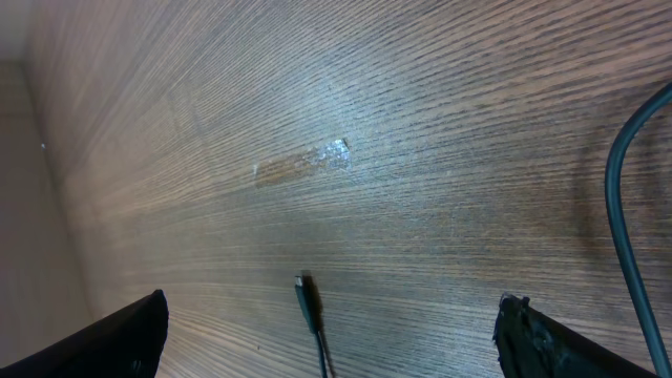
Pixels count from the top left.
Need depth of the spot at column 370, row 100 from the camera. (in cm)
17.4 cm
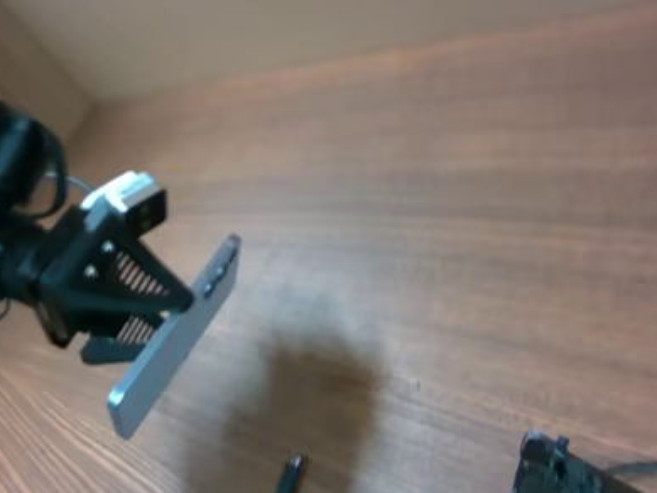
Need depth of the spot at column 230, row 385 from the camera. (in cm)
45.7 cm
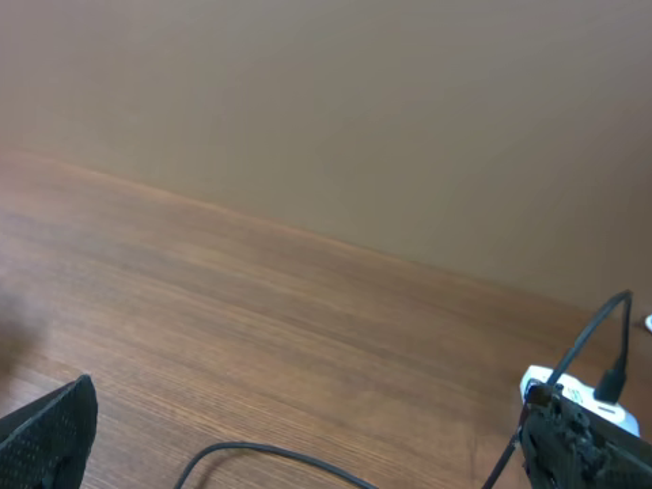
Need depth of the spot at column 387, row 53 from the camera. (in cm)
53.3 cm
